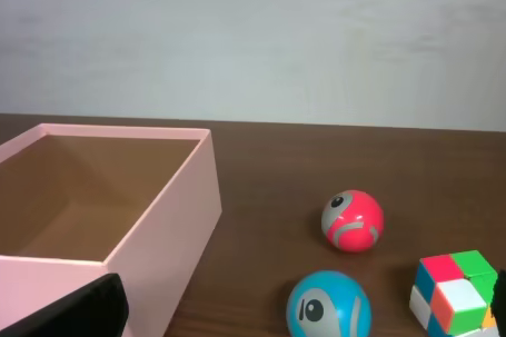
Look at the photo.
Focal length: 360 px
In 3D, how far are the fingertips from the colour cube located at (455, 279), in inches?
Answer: 8.1
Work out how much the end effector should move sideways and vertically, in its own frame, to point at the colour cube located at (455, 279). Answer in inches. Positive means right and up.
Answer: (4.4, -4.5)
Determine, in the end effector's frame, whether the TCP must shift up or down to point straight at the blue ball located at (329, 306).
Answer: down
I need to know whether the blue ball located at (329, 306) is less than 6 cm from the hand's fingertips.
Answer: no
